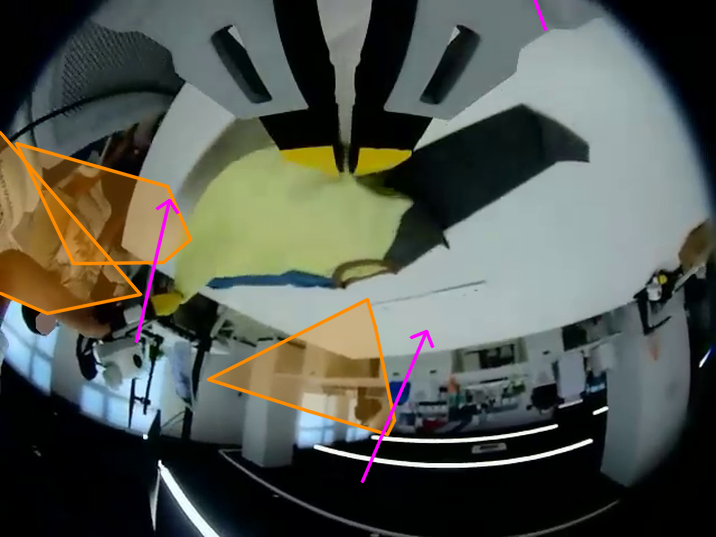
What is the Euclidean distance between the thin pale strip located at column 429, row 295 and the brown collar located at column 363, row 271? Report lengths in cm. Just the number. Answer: 18.3
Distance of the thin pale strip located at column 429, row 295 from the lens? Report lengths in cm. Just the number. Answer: 51.5
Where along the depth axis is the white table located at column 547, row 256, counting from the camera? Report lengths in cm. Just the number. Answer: 34.3
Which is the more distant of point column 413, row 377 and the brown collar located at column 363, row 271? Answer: point column 413, row 377
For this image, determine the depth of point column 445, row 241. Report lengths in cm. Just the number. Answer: 33.6
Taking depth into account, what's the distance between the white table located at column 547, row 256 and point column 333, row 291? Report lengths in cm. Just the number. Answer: 47.4
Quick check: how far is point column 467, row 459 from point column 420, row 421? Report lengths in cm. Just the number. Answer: 165.3
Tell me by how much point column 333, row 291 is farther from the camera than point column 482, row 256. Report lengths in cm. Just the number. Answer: 16.6
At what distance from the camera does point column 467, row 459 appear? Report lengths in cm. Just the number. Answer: 331.2
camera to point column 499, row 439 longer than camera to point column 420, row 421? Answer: no
